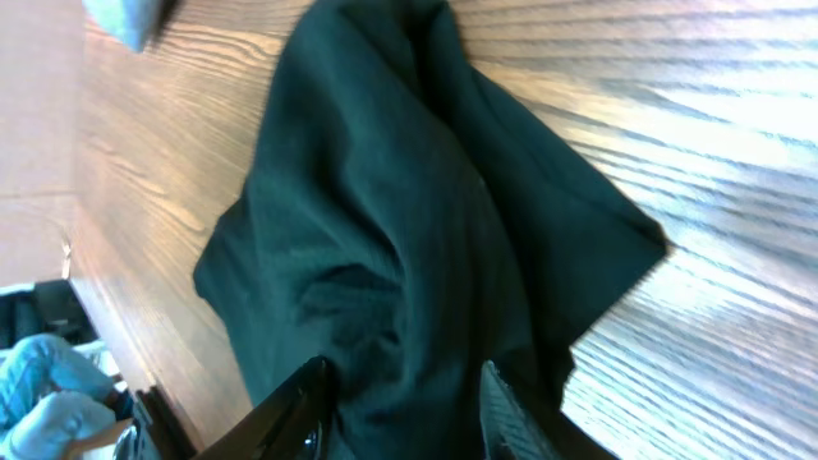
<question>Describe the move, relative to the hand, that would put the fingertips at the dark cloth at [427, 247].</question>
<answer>0.007 m right, 0.009 m up and 0.049 m forward</answer>
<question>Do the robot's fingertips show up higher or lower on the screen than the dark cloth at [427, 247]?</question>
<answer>lower</answer>
